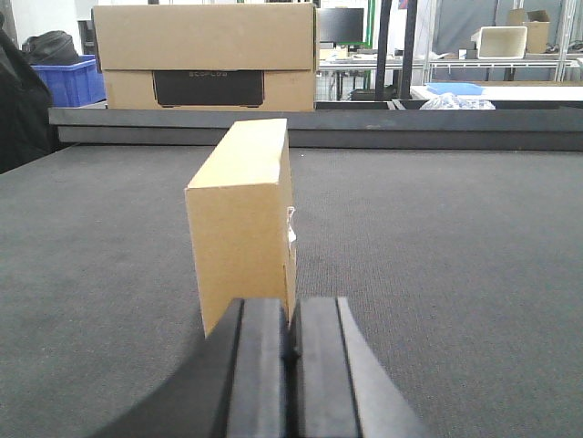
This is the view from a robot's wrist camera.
Input: please estimate depth for the package at pixel (245,224)
Give it in m. Digits only. Don't guess: give n/a if it isn't shown.
Output: 0.257
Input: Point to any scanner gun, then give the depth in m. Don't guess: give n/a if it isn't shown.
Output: n/a
